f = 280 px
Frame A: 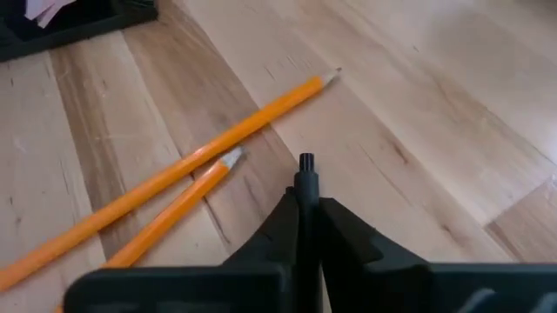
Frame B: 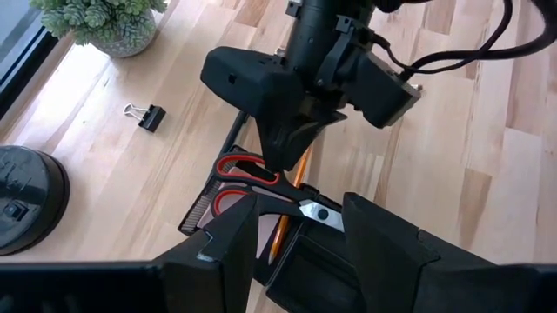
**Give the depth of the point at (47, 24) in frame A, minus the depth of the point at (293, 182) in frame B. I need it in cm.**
-14.9

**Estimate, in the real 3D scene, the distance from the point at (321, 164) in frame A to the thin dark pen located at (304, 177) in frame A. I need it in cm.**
1.7

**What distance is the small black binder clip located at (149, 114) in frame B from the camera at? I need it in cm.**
35.9

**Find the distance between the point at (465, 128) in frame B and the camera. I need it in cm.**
34.9

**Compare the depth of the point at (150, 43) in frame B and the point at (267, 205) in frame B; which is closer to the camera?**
point at (267, 205) in frame B

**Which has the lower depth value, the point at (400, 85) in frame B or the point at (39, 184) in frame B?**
point at (400, 85) in frame B

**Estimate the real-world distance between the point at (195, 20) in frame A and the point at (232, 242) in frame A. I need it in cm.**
13.3

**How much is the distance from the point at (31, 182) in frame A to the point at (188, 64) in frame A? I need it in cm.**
9.3

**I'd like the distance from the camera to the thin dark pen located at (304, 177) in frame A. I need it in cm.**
10.8

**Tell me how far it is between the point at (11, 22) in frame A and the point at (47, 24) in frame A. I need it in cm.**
1.7

